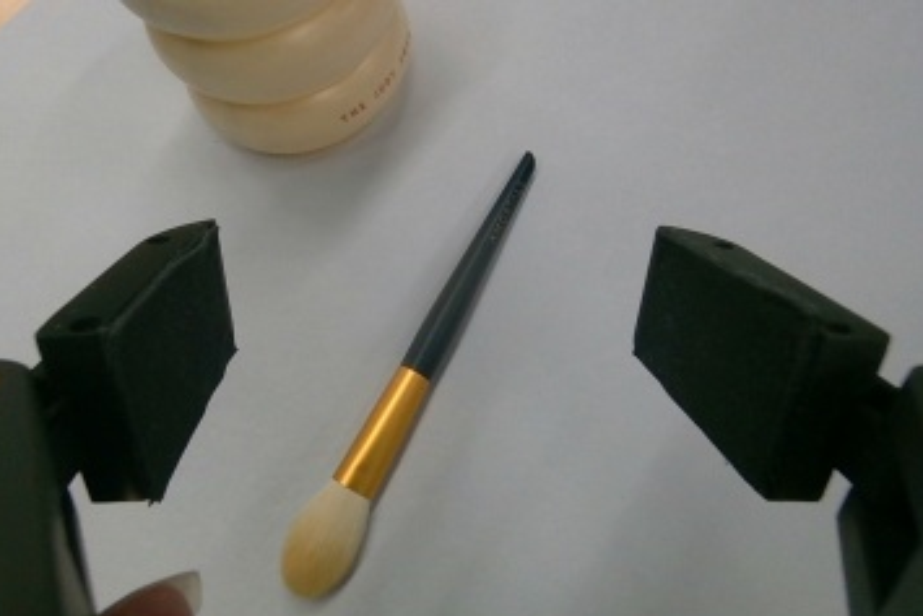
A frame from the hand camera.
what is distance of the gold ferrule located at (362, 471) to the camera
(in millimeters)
192 mm.

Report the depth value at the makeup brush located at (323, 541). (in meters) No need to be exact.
0.18 m.

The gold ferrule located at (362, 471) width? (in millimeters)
15 mm.

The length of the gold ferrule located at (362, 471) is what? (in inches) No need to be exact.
2 in.

